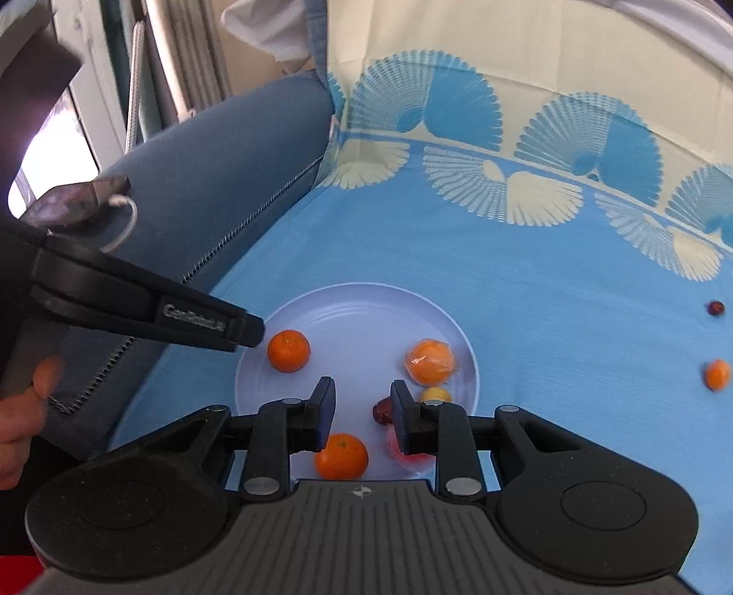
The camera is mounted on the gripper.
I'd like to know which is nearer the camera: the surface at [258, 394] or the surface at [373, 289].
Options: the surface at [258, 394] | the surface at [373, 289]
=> the surface at [258, 394]
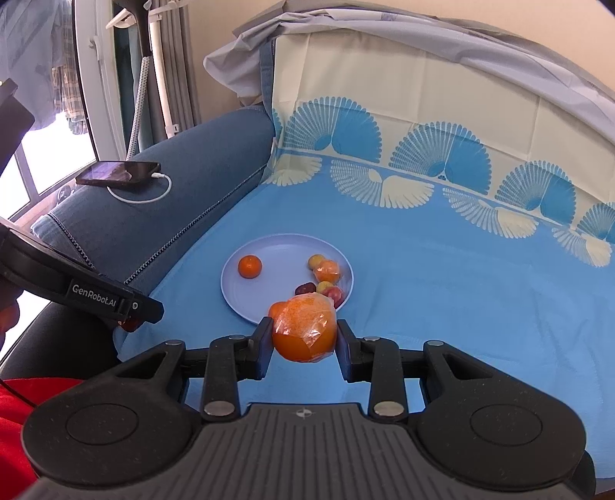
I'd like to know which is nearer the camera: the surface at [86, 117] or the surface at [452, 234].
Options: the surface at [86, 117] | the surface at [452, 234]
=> the surface at [452, 234]
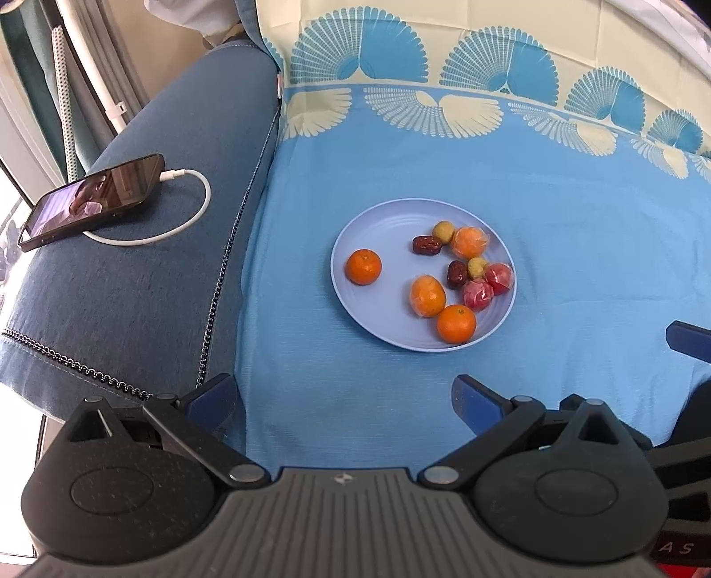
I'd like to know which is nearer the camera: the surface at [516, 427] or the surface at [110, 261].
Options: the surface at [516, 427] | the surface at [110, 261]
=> the surface at [516, 427]
